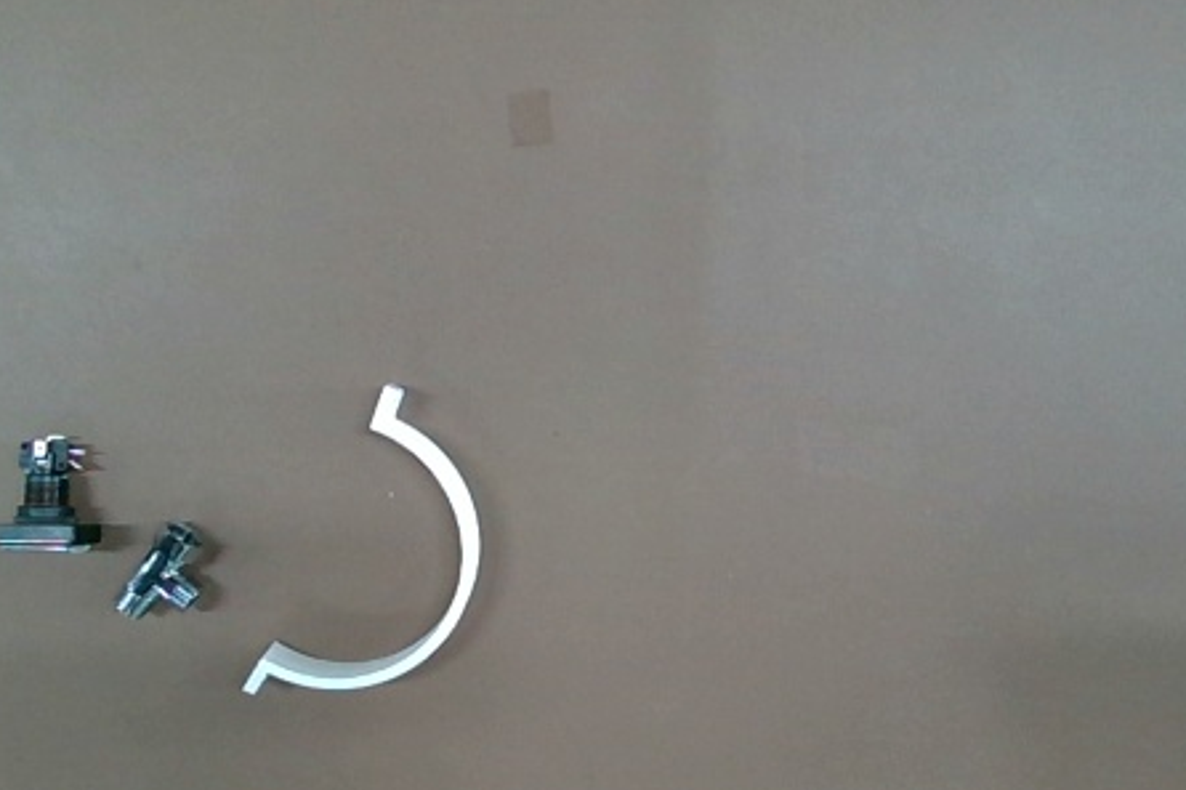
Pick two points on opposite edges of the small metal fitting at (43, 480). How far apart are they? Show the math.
Actual size ~ 6.3 cm
Endpoints: (43, 437), (43, 549)
Size in the image = 549 - 437 = 112 px
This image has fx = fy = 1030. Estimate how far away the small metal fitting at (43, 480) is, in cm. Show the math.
Distance from the camera = focal length * actual size / size in the image = 1030 * 6.3 / 112 = 57.9 cm
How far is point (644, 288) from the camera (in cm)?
57.3
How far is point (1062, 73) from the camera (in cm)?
55.5
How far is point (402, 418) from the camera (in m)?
0.583
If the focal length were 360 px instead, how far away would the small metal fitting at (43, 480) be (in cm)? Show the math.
Distance from the camera = focal length * actual size / size in the image = 360 * 6.3 / 112 = 20.2 cm
